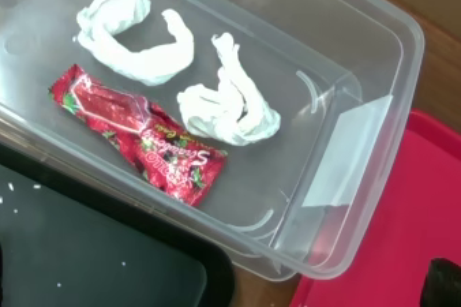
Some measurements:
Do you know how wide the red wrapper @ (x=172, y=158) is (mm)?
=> 43 millimetres.
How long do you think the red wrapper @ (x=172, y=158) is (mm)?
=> 133 millimetres.
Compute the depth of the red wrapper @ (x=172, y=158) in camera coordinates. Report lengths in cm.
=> 32.2 centimetres.
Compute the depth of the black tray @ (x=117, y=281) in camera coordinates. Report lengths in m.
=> 0.306 metres.
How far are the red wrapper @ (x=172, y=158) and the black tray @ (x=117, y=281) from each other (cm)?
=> 9.3 centimetres.
